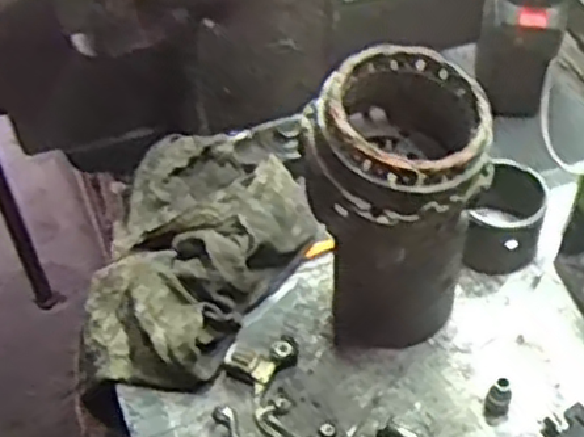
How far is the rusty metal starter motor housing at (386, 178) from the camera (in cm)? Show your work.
Edges: (396, 45), (396, 349)
Real size ~ 25.1 cm
Size in the image = 349 - 45 = 304 px
Focal length ~ 870 px
Depth = focal length * real size / size in the image = 870 * 25.1 / 304 = 71.8 cm
